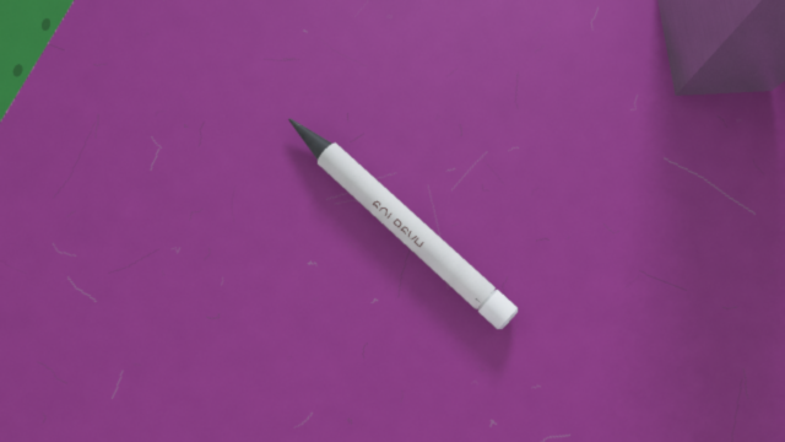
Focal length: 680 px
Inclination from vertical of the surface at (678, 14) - 0 degrees
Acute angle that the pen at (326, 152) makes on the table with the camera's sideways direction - 44 degrees
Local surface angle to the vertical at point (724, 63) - 0 degrees
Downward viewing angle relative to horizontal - 74 degrees
